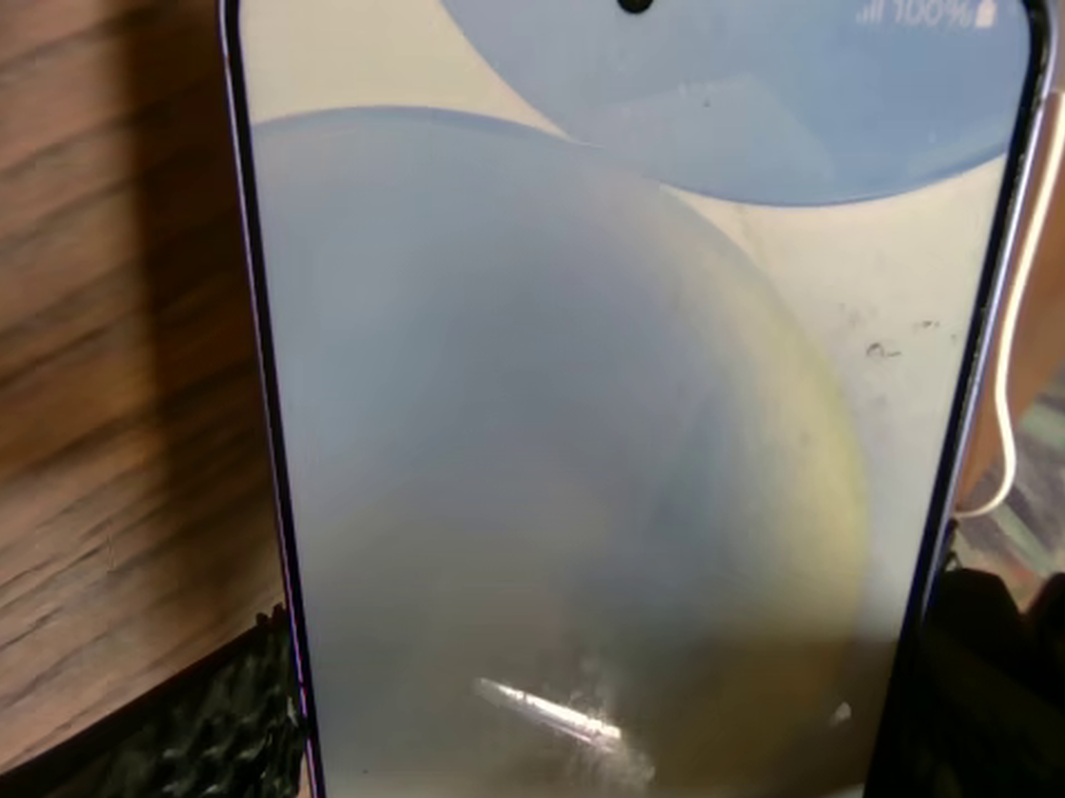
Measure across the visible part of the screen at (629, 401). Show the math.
Physical size ~ 7.2 cm
Opposite edges: (268, 401), (972, 401)
Size in the image = 972 - 268 = 704 px
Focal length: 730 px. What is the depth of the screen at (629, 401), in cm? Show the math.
Depth = focal length * physical size / size in the image = 730 * 7.2 / 704 = 7.5 cm
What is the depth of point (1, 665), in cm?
10.2
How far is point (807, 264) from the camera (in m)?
0.068
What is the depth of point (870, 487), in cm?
7.5
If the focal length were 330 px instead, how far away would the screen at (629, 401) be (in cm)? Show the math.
Depth = focal length * physical size / size in the image = 330 * 7.2 / 704 = 3.4 cm
